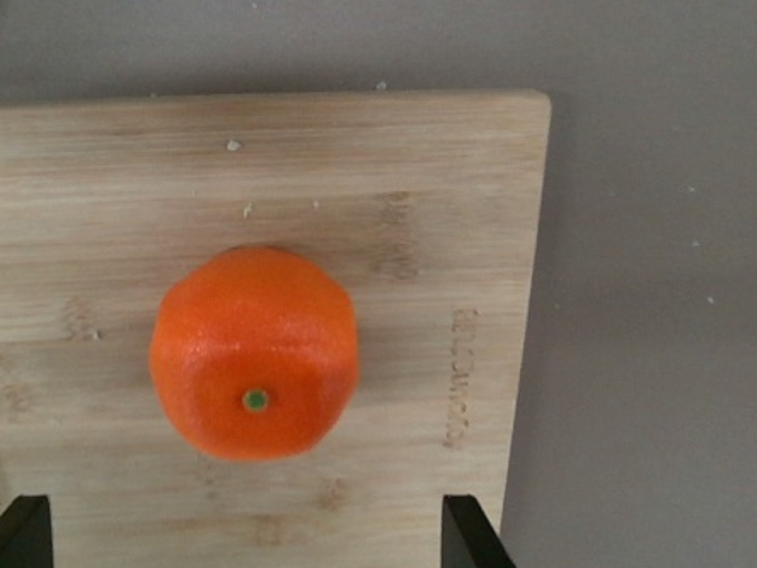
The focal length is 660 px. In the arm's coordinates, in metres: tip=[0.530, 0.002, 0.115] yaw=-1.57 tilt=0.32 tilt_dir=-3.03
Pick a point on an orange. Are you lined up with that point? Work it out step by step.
Orange: at (253, 355)
Spot straight below the gripper: (251, 396)
Gap right in the image ≈ 0.001 m
Gap up in the image ≈ 0.013 m
Image right, in the arm's axes = (cos(yaw), sin(yaw)) = (cos(-1.57), sin(-1.57)) = (0.001, -1.000)
Image up, in the arm's axes = (-sin(yaw), cos(yaw)) = (1.000, 0.001)
Move = gap right × image right + gap up × image up = 0.001 × (0.001, -1.000) + 0.013 × (1.000, 0.001) = (0.013, -0.001) m
Goal = tip + move = (0.530, 0.002) + (0.013, -0.001) = (0.543, 0.001) m
Length of the move = √(0.013² + (-0.001)²) = 0.013 m
Lined up (within 0.02 m)? 0.013 < 0.02, so yes
